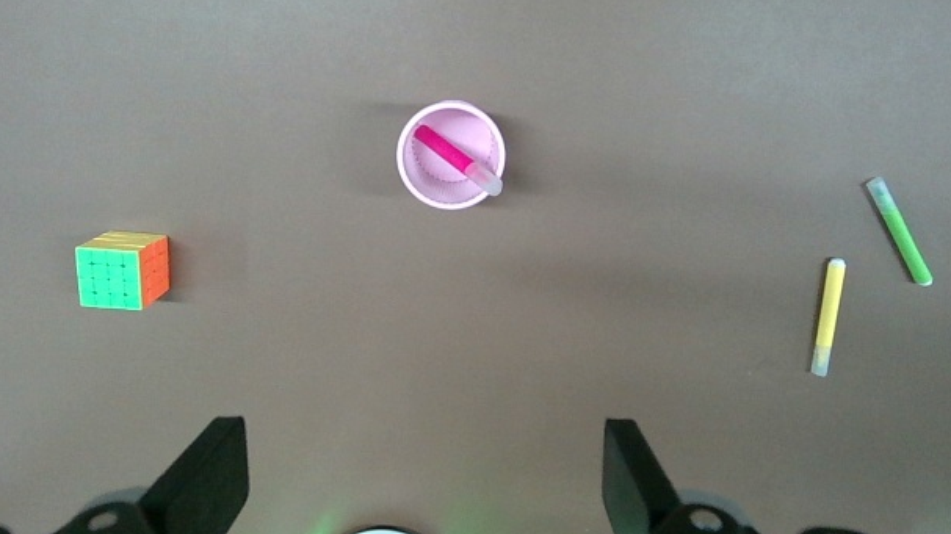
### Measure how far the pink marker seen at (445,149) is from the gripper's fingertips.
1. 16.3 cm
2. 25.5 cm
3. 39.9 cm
3

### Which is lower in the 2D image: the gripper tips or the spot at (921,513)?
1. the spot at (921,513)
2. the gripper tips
1

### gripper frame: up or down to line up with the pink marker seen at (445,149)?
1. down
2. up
2

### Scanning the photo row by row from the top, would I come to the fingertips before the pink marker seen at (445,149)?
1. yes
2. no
2

